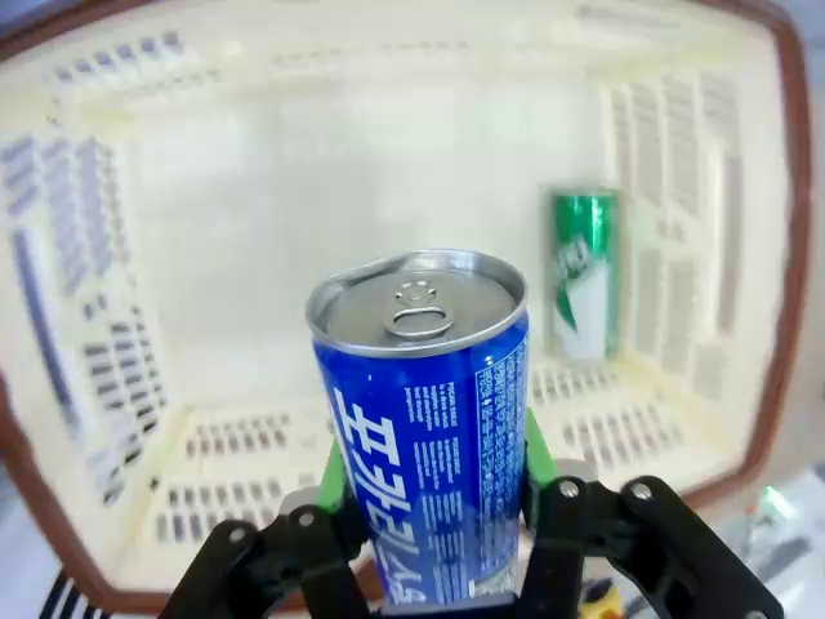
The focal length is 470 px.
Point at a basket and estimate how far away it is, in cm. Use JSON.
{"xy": [361, 168], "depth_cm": 32.2}
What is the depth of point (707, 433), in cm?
25.0
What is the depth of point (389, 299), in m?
0.104
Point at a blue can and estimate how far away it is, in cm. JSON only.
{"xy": [423, 426], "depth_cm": 9.1}
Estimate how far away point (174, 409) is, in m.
0.331
